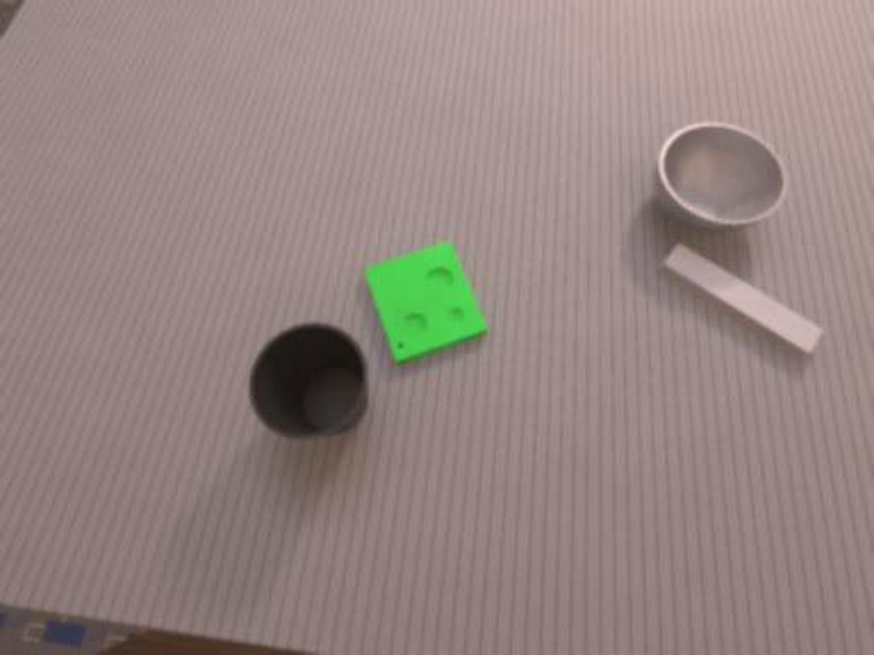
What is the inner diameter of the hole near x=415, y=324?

around 2.1 centimeters

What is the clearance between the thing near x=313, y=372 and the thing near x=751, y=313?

around 27.9 centimeters

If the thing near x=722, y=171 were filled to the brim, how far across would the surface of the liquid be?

around 10.1 centimeters

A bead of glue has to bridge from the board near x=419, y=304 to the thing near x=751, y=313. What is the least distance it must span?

around 17.0 centimeters

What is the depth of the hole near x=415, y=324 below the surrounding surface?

around 0.4 centimeters

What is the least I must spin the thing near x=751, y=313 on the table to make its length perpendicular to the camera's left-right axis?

around 47°

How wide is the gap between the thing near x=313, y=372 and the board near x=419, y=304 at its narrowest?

around 2.9 centimeters

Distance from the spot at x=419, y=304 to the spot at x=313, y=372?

around 10.8 centimeters

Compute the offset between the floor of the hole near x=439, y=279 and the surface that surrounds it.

around 0.5 centimeters

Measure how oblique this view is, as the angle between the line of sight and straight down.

around 20°

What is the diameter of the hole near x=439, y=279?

around 2.5 centimeters

